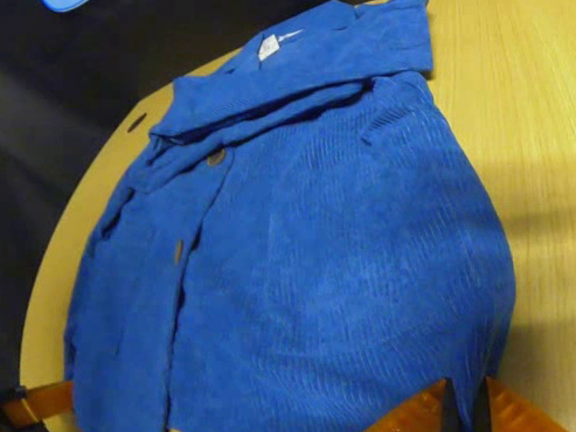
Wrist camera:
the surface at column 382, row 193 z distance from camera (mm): 206
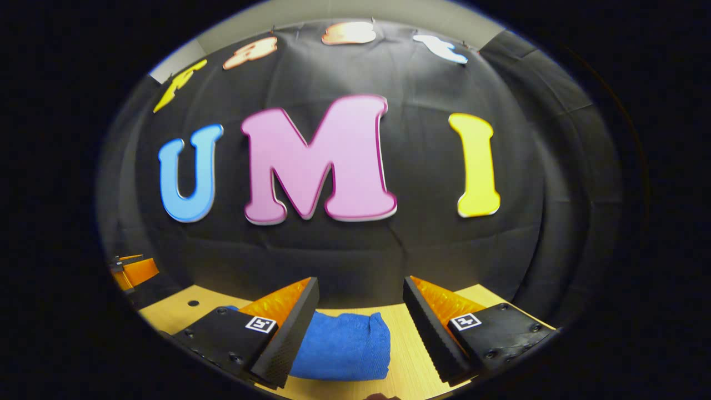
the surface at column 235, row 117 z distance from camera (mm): 346
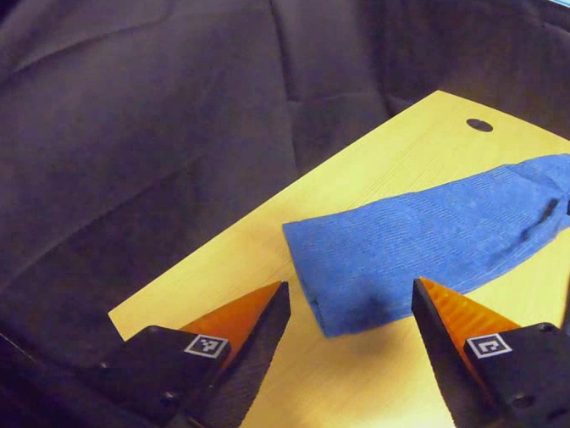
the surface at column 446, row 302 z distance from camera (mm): 103
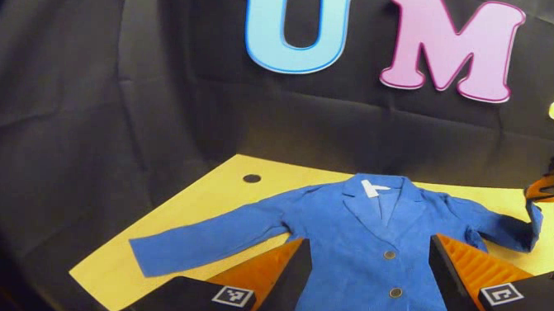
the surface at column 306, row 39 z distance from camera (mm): 605
